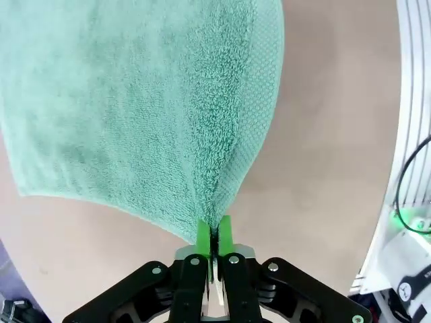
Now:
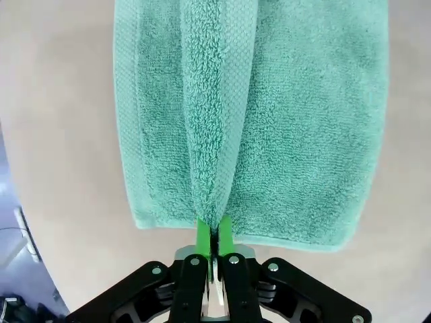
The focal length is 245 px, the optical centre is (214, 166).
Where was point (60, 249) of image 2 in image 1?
[0, 216]
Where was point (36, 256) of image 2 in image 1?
hidden
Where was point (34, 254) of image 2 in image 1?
hidden
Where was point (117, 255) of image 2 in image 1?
[21, 216]
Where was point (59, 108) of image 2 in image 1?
out of view
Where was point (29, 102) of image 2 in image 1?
out of view
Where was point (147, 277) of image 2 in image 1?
on the gripper
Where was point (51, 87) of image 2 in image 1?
out of view
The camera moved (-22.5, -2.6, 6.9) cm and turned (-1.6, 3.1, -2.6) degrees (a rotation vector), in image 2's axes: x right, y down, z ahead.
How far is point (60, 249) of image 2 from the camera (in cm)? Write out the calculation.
Match in image 1: (0, 216)
Lens distortion: too large to triangulate
Estimated depth: about 20.4 cm
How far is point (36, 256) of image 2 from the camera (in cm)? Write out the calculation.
Match in image 1: hidden, so can't triangulate
Estimated depth: about 145.2 cm
